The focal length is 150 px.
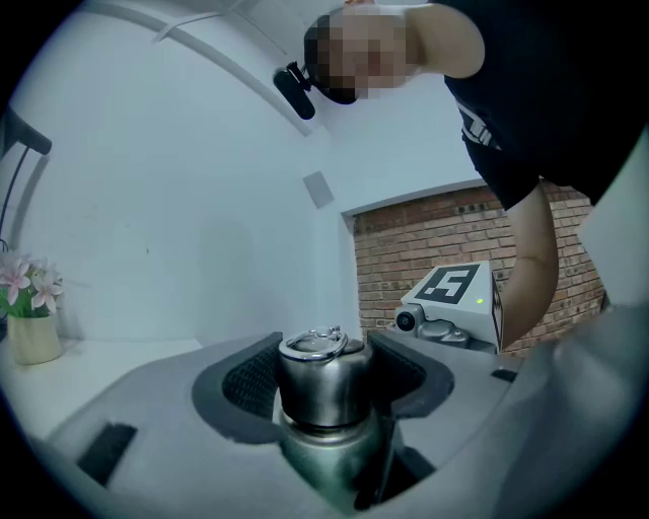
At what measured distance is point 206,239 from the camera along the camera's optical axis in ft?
1.43

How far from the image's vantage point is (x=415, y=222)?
88.8 centimetres

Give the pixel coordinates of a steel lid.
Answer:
(322, 380)

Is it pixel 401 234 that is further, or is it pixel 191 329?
pixel 401 234

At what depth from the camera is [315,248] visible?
0.98 metres

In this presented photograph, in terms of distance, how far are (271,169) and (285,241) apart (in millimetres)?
407

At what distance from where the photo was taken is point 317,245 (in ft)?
3.24

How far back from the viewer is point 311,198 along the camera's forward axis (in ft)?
3.35

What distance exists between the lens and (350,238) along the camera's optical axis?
1081 mm

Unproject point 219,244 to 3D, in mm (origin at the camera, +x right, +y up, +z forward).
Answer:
(-375, 47, 475)

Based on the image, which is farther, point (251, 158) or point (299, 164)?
point (299, 164)

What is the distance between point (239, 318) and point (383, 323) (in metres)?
0.84

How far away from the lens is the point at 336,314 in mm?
861

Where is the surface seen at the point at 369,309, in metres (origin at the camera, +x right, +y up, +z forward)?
(0.301, -0.352, 0.985)

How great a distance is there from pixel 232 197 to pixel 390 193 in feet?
2.81

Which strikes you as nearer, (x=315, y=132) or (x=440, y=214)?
(x=440, y=214)

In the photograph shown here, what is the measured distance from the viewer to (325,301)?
2.977 feet

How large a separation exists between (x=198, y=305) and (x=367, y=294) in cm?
93.2
